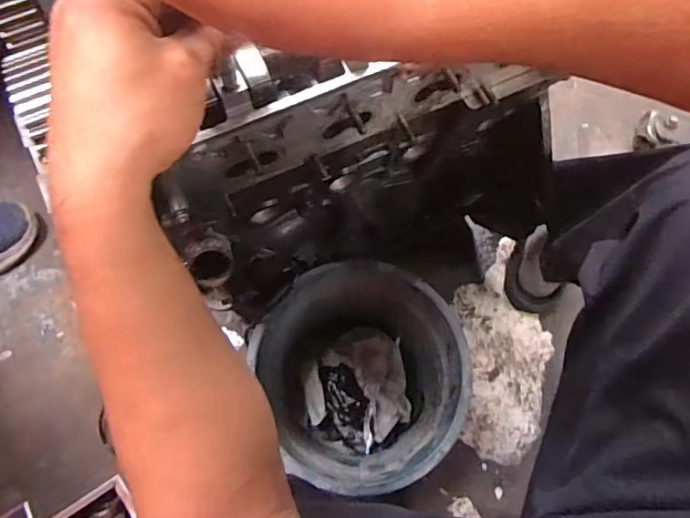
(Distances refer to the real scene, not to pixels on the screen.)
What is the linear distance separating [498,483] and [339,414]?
266mm

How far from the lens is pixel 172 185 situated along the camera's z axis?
0.403 meters

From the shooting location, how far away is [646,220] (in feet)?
1.546

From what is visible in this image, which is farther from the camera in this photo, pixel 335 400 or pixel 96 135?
pixel 335 400

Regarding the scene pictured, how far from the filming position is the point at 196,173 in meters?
0.426

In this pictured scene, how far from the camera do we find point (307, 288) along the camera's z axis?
750 millimetres

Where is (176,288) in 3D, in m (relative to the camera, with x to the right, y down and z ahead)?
(-0.088, 0.016, 0.281)

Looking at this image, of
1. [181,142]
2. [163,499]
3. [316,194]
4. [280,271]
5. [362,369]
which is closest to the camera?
[181,142]

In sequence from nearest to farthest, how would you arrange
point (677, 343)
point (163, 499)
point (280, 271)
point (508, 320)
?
point (163, 499) < point (677, 343) < point (280, 271) < point (508, 320)

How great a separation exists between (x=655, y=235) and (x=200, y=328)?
1.284 feet

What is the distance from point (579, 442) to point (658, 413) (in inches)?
3.73

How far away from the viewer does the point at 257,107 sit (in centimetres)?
37.6

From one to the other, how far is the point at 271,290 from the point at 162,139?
17.47 inches

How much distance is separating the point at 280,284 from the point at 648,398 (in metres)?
0.420

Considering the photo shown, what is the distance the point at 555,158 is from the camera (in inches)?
25.96

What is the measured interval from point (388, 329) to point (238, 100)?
54.8 cm

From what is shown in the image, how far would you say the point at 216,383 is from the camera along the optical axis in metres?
0.300

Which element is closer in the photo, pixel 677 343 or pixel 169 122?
pixel 169 122

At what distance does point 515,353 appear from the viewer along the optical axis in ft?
2.908

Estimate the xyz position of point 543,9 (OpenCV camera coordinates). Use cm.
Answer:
(5.0, -6.3, 13.6)

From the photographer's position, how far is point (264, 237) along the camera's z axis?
0.644m

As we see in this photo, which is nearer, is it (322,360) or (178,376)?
(178,376)

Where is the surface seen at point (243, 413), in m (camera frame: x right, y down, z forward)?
(-0.060, 0.091, 0.314)
